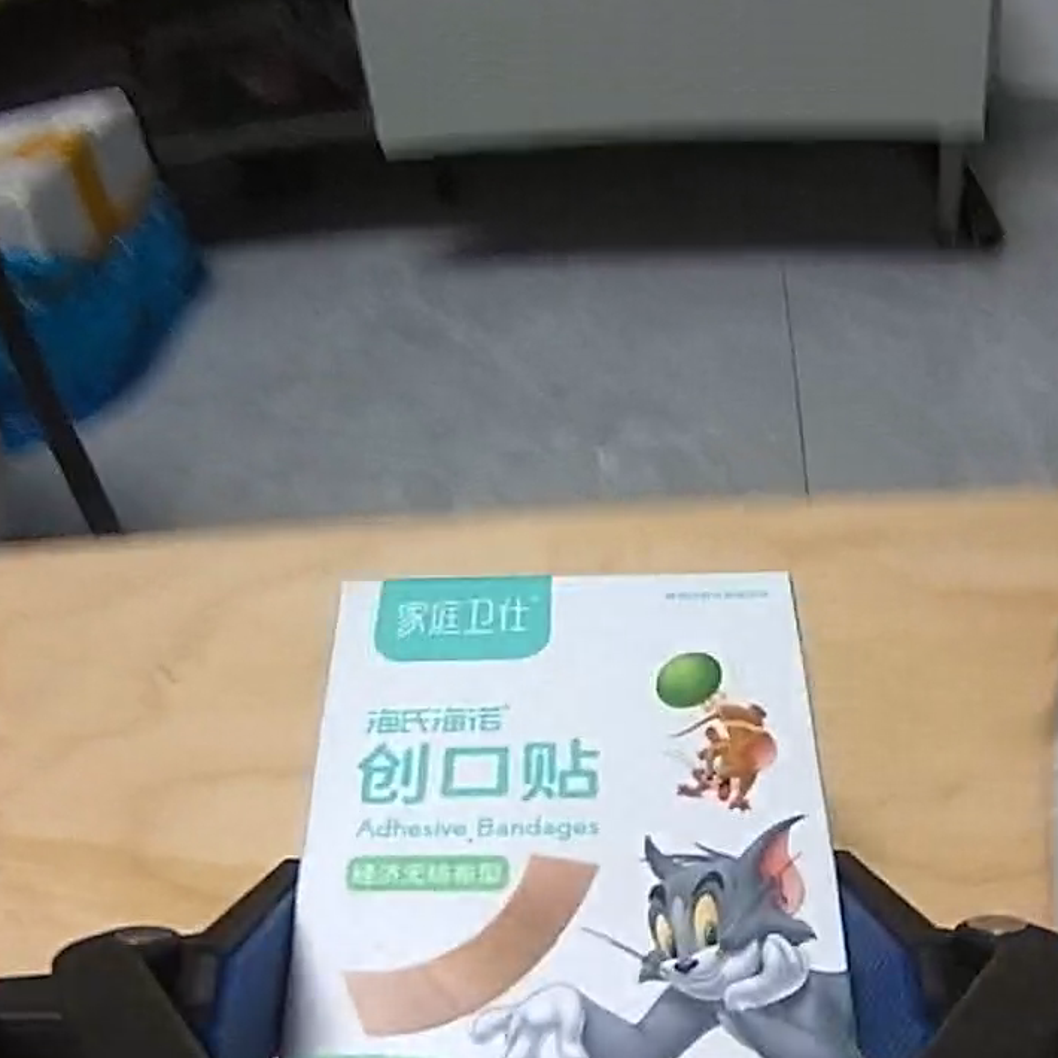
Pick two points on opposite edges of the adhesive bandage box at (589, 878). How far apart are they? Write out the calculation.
Actual span ≈ 6.2 cm
Opposite edges: (301, 859), (845, 896)
Apparent span = √((845 − 301)² + (896 − 859)²) = 545 px
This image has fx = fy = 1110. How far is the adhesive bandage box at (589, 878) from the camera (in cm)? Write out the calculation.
Depth = focal length × actual span / apparent span = 1110 × 6.2 / 545 = 12.6 cm
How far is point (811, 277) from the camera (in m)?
1.104
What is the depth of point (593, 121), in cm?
98.2
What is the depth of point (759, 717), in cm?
13.3
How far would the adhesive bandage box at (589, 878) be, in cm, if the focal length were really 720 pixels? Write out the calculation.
Depth = focal length × actual span / apparent span = 720 × 6.2 / 545 = 8.2 cm
